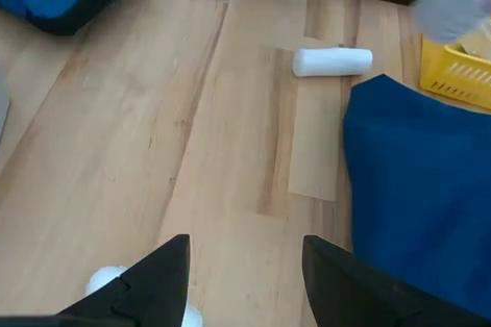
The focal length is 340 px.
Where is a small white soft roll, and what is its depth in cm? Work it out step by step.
Location: (321, 61)
Edges: (293, 63), (372, 61)
Size in the image = sqrt((372 - 293)^2 + (63 - 61)^2) = 79 px
Physical size ≈ 8.1 cm
Depth = focal length * physical size / size in the image = 340 * 8.1 / 79 = 34.9 cm
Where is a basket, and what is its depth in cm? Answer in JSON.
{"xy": [486, 83], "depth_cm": 31.9}
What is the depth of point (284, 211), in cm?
27.3
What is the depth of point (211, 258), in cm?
25.0
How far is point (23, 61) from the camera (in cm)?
32.5
